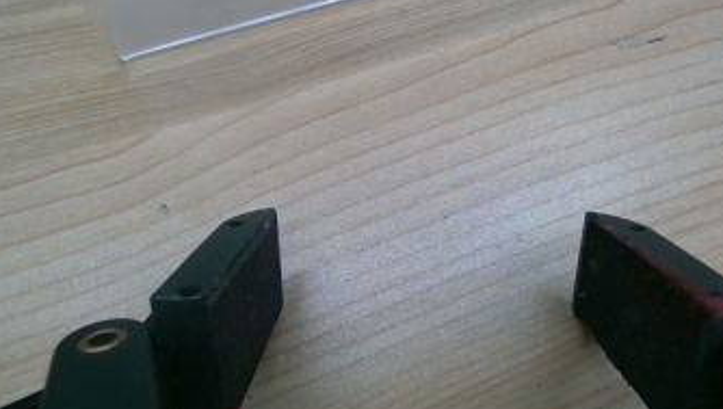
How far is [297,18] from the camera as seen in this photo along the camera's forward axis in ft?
0.510

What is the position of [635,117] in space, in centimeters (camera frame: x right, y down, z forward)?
(7.8, -2.5, 12.9)

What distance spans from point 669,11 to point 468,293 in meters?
0.124

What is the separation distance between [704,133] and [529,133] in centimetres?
4.9

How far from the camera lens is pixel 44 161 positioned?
129 mm

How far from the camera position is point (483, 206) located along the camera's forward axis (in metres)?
0.116

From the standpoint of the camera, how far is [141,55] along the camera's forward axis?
0.490 feet

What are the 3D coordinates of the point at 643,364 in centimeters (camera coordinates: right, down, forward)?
(4.5, 2.6, 7.1)

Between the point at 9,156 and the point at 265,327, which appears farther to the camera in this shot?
the point at 9,156

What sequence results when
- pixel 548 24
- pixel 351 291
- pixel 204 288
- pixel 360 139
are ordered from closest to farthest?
pixel 204 288 < pixel 351 291 < pixel 360 139 < pixel 548 24

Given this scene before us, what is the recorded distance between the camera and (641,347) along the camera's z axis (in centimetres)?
7.1

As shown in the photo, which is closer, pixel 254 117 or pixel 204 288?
pixel 204 288

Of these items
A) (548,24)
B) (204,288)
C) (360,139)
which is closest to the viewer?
(204,288)

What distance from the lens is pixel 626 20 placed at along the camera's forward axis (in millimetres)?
150

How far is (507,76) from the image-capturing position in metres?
0.139

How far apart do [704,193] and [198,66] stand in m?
0.147

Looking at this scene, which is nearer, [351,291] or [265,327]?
[265,327]

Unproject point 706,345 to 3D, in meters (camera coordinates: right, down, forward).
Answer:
(0.047, 0.019, 0.060)

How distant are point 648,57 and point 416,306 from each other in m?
0.109

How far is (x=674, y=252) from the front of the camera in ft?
0.235

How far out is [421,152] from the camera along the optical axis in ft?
0.412
